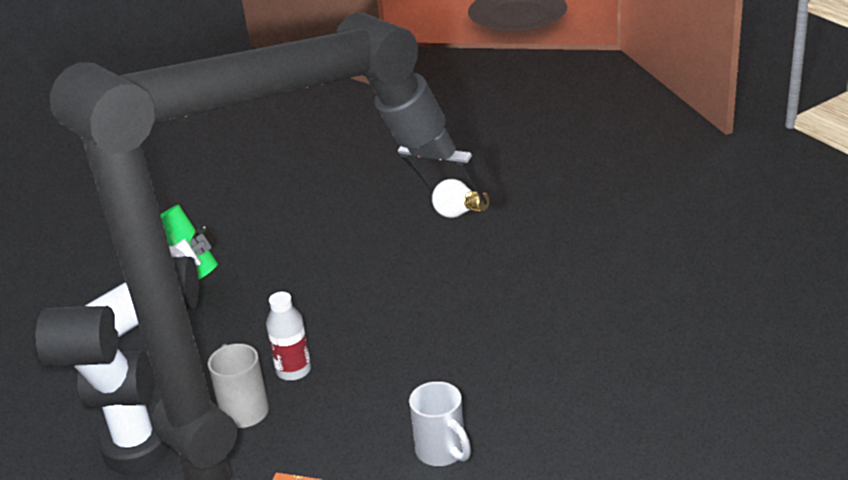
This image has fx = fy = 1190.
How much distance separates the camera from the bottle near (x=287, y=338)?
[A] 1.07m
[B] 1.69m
[B]
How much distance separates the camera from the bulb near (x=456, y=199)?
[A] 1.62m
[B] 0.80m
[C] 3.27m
[A]
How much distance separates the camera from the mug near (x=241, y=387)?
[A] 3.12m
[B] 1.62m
[B]
